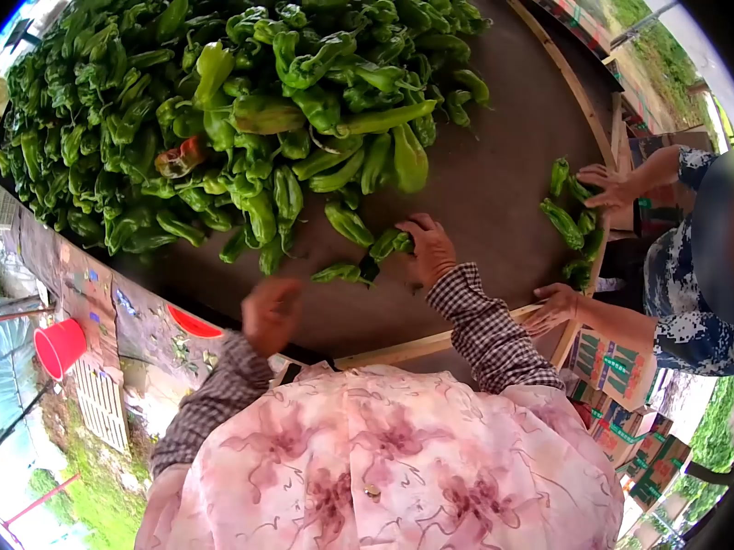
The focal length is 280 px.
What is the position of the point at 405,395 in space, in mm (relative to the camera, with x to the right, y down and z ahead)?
(37, 113, 247)

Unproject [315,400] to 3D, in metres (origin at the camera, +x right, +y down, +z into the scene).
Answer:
(-0.046, 0.115, 0.238)

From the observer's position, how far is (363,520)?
0.117 meters

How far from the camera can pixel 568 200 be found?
547mm

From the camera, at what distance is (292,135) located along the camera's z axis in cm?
34.6

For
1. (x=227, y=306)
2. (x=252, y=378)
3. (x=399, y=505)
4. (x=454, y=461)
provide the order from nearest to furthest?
1. (x=399, y=505)
2. (x=454, y=461)
3. (x=252, y=378)
4. (x=227, y=306)

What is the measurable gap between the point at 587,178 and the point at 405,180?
500mm

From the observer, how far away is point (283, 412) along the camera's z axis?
0.226 metres

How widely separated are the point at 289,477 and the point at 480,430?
0.160m

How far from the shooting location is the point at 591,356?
1.161 metres

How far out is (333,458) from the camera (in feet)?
0.548

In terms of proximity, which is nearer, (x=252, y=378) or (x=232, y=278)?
(x=252, y=378)

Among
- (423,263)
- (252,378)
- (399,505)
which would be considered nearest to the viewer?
(399,505)

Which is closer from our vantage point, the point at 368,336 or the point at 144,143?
the point at 144,143

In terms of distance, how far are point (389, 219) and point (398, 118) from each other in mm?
184

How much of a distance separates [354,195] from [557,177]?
1.460 ft

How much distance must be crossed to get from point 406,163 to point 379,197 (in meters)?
0.085

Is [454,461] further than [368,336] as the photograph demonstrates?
No

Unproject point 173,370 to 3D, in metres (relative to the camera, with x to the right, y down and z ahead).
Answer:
(-1.000, 0.495, 1.152)

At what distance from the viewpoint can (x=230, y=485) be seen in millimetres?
131

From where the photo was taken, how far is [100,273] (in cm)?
93.5

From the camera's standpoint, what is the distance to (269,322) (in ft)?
1.083

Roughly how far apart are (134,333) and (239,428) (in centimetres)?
144.4
